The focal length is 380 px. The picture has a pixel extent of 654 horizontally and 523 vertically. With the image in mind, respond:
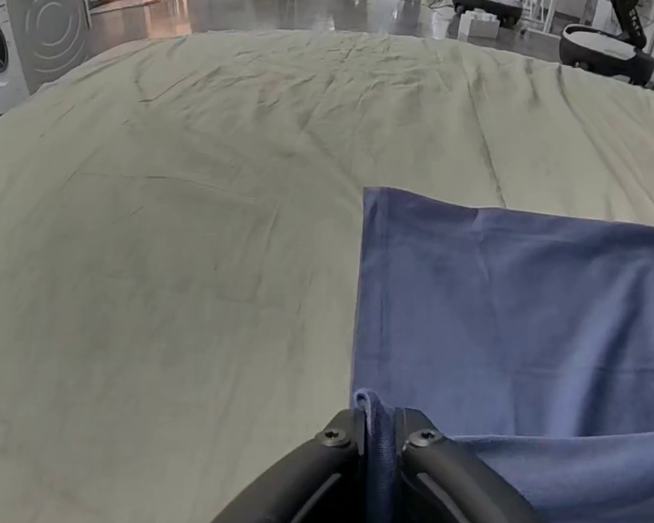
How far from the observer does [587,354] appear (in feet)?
0.68

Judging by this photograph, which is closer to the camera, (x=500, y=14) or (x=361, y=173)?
(x=361, y=173)

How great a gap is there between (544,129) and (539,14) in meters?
4.18

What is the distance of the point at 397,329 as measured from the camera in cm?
23.4

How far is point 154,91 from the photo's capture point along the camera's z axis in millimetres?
533

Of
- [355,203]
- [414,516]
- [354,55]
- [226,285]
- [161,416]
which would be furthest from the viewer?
[354,55]

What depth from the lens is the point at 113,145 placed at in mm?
419

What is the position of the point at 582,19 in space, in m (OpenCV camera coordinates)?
(2.931, -2.893, 3.151)

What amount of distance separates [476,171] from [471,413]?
254 millimetres

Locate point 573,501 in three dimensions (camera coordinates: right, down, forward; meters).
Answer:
(0.102, 0.106, 0.118)

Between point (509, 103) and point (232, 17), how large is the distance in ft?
12.54

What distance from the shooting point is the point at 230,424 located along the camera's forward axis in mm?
198

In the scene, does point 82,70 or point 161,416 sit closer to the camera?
point 161,416

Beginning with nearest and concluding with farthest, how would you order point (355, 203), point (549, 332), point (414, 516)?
point (414, 516) → point (549, 332) → point (355, 203)

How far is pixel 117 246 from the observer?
296mm

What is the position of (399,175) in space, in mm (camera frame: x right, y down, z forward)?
(69, -83, 350)

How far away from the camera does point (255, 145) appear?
39.5 cm

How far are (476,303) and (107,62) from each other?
0.92m

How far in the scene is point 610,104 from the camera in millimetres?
531

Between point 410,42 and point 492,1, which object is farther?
point 492,1

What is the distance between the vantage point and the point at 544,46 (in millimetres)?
2611

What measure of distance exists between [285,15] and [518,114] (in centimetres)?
362.5

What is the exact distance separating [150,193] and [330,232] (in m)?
0.19
